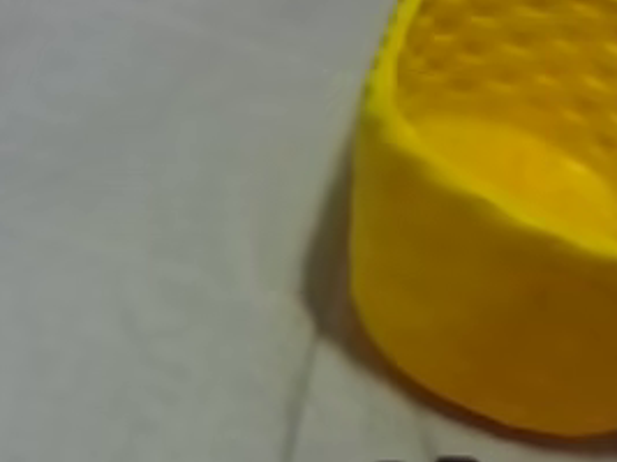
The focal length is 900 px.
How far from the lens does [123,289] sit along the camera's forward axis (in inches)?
13.43

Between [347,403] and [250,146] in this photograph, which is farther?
[250,146]

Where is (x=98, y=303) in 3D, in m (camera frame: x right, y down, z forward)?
(-0.080, 0.027, 0.334)

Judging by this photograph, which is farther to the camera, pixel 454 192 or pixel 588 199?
pixel 588 199

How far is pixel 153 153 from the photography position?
1.317 ft

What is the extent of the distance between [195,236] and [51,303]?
2.74 inches

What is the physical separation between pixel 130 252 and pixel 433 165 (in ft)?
0.48

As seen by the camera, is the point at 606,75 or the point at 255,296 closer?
the point at 255,296

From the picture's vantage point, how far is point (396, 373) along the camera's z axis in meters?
0.34

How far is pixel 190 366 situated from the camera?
1.062 ft

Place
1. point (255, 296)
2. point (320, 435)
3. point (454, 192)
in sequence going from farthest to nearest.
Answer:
point (255, 296) → point (320, 435) → point (454, 192)

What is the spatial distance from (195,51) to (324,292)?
0.17m

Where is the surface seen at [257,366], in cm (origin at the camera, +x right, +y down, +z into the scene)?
(-1.9, 5.0, 33.0)

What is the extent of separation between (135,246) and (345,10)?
23.6 cm

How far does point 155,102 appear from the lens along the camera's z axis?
427 mm

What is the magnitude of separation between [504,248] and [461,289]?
27mm

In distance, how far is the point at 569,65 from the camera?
1.462ft

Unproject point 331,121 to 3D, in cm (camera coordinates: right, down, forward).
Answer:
(1.1, -5.5, 44.7)

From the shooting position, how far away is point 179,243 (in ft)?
1.20

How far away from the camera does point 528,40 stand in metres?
0.44

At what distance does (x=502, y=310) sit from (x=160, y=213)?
160 mm

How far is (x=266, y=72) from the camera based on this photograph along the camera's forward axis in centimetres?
46.4

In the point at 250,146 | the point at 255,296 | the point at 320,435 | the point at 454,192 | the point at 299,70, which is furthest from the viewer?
the point at 299,70
